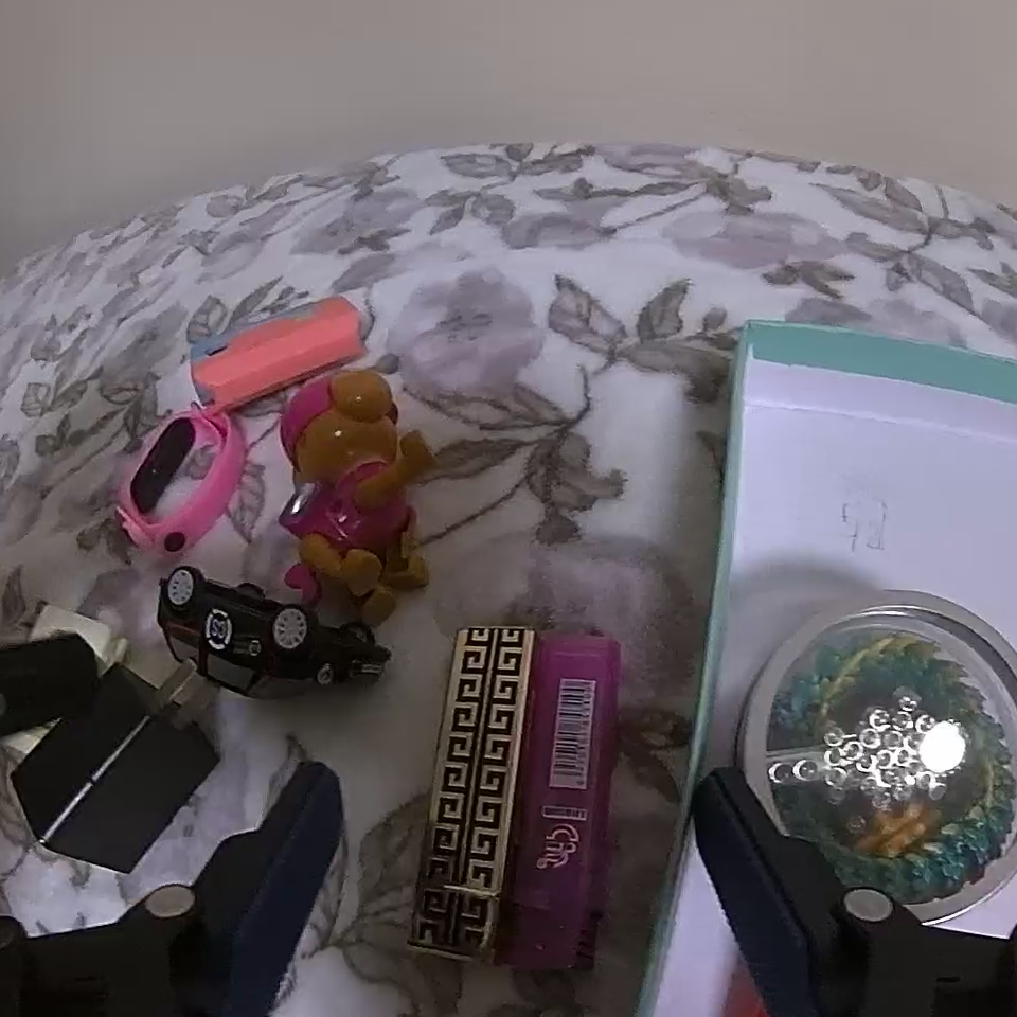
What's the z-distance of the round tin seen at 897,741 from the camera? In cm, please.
Approx. 11 centimetres.
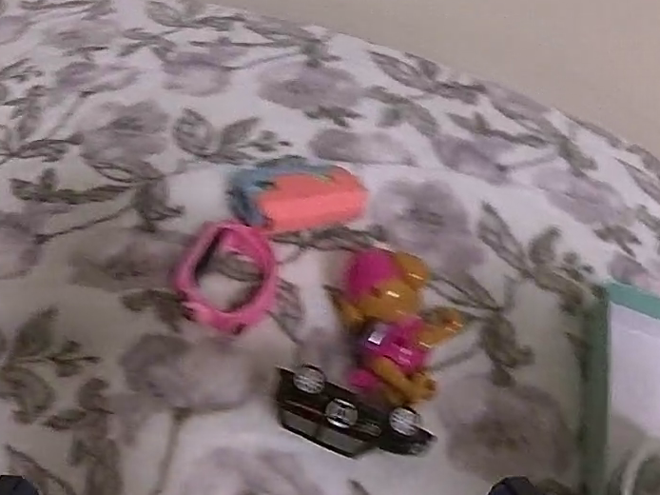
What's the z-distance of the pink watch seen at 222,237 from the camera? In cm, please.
Approx. 31 centimetres.
